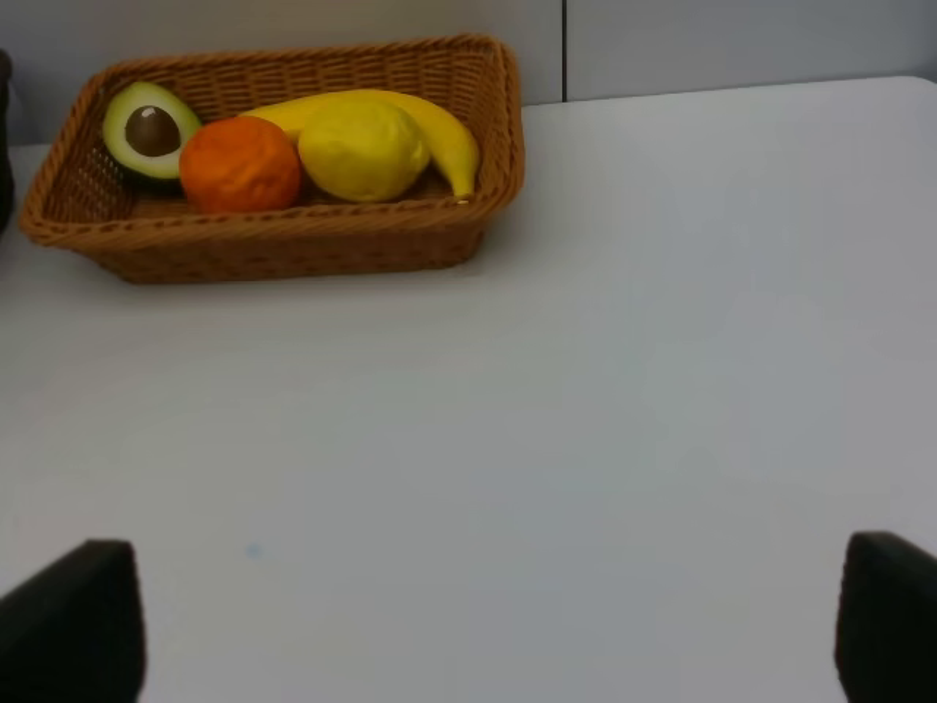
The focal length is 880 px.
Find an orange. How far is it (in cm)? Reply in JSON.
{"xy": [239, 164], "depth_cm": 53.8}
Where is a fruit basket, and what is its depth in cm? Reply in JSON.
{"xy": [82, 205], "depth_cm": 56.3}
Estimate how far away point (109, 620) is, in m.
0.109
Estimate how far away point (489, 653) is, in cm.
38.5
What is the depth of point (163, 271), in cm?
54.7
